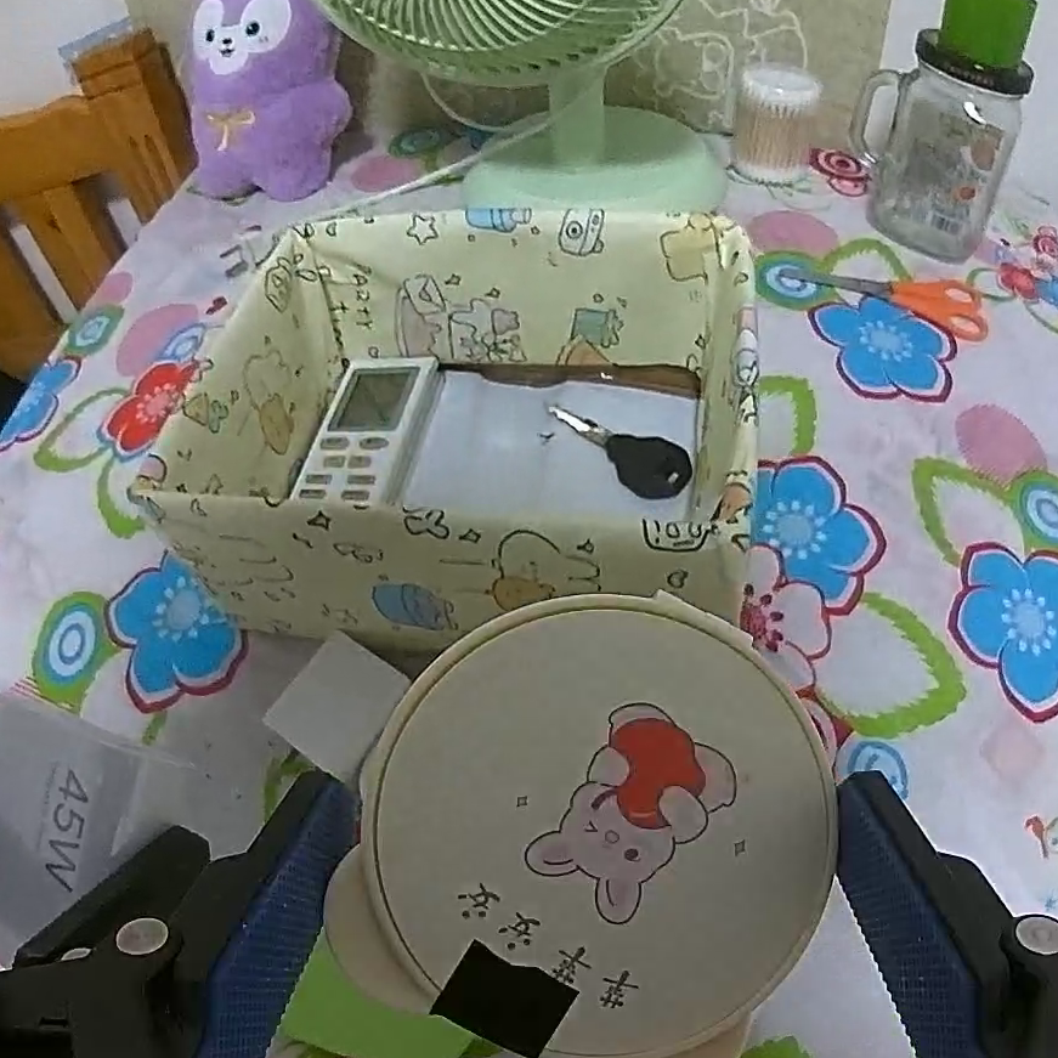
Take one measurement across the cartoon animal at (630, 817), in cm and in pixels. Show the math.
Actual size ≈ 2.6 cm
Endpoints: (590, 877), (688, 734)
Size in pixels = √((688 − 590)² + (877 − 734)²) = 173 px
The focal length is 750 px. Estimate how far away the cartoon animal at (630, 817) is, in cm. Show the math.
Depth = focal length × actual size / size in pixels = 750 × 2.6 / 173 = 11.3 cm
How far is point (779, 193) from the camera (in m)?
0.450
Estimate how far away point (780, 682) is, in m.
0.117
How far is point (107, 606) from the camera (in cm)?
30.5
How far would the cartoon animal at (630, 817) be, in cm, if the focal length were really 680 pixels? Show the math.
Depth = focal length × actual size / size in pixels = 680 × 2.6 / 173 = 10.2 cm
